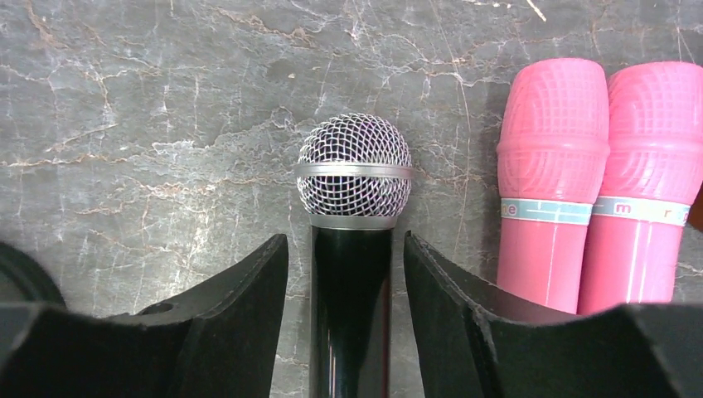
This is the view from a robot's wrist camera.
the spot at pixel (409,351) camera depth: 179 millimetres
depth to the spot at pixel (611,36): 191 millimetres
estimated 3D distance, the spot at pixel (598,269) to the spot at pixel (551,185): 46 millimetres
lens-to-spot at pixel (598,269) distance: 155 millimetres
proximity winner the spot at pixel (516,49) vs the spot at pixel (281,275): the spot at pixel (281,275)
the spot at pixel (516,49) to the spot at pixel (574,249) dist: 108 millimetres
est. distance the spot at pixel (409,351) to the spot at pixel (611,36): 198 millimetres
